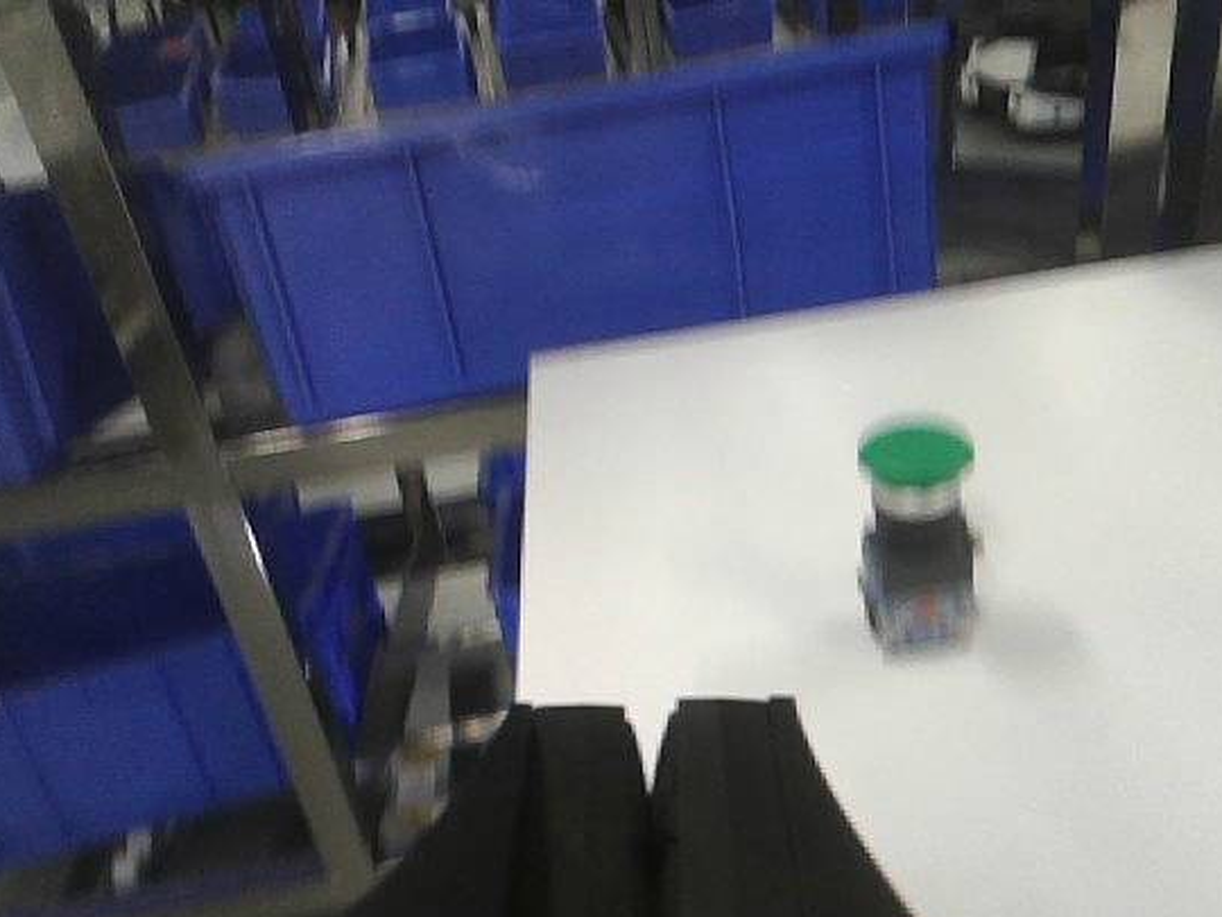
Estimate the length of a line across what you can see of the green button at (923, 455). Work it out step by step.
Real size ~ 3.5 cm
Opposite edges: (861, 455), (971, 455)
Size in the image = 971 - 861 = 110 px
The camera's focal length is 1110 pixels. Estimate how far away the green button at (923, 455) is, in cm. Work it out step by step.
Distance from the camera = focal length * real size / size in the image = 1110 * 3.5 / 110 = 35.3 cm
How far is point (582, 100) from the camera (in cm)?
67.5
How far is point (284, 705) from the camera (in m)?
0.849
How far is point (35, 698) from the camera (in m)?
1.001
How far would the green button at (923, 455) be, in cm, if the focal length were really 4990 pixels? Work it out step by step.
Distance from the camera = focal length * real size / size in the image = 4990 * 3.5 / 110 = 158.8 cm
